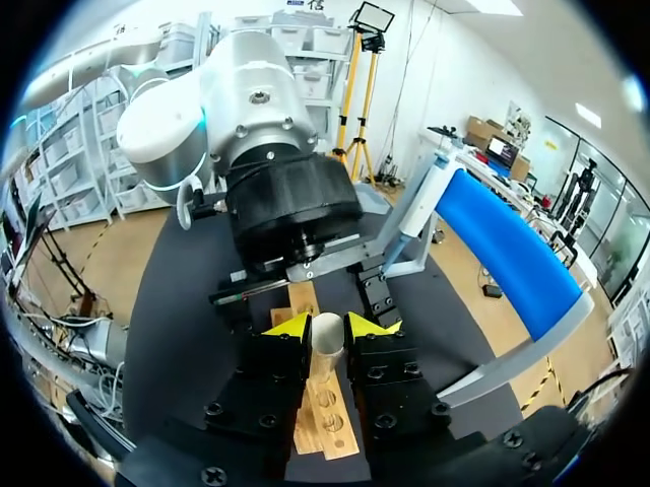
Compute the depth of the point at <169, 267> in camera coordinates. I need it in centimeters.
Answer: About 37.6 centimeters from the camera.
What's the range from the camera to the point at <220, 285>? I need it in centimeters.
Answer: Roughly 37.0 centimeters.
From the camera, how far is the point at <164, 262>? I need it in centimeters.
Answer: I'd estimate 38.3 centimeters.
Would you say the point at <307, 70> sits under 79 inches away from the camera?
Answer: Yes.
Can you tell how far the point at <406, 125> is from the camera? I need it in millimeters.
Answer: 2301 millimeters or so.
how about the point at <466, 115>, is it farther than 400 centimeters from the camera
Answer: No.
